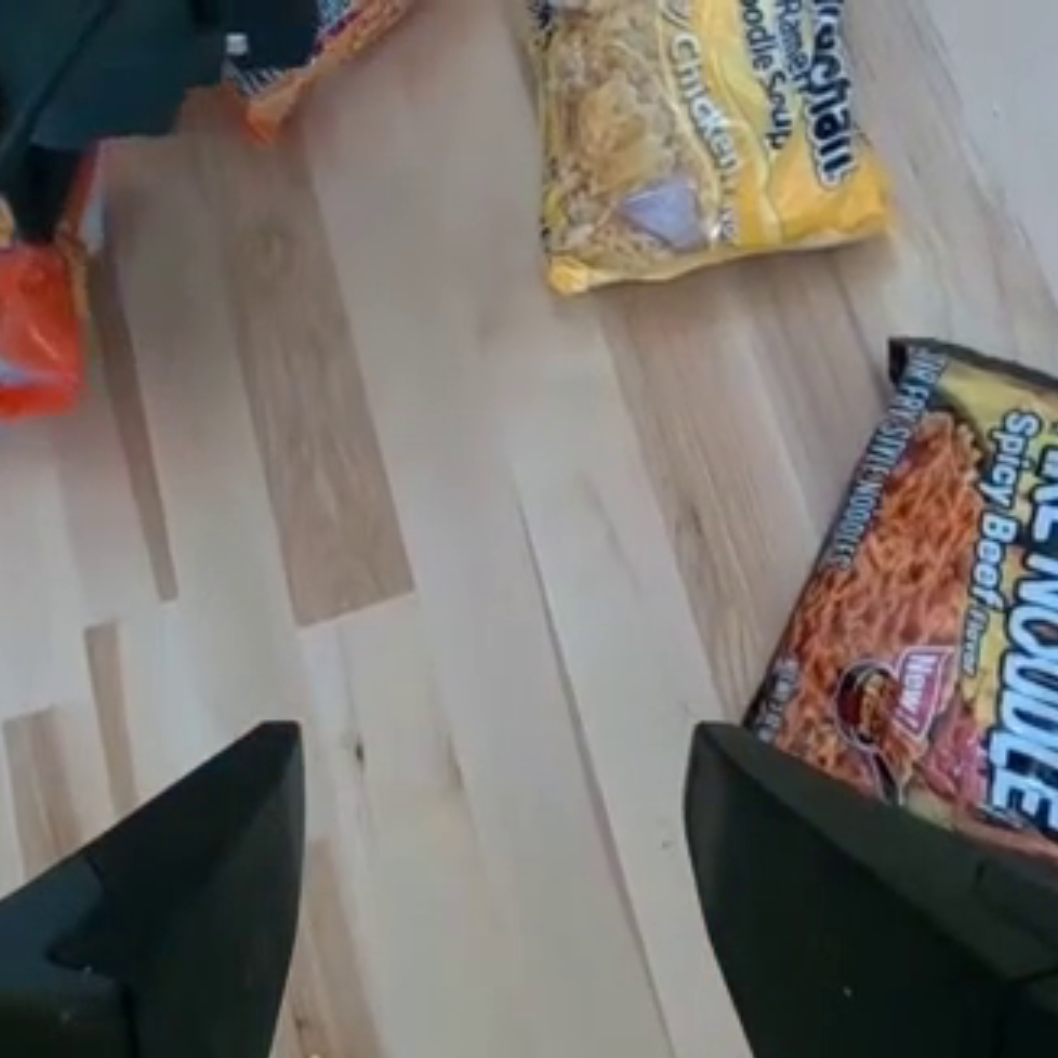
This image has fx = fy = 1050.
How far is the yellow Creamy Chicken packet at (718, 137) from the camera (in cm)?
33.1
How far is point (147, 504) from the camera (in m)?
0.412
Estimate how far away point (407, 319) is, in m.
0.389
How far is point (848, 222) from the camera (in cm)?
32.3
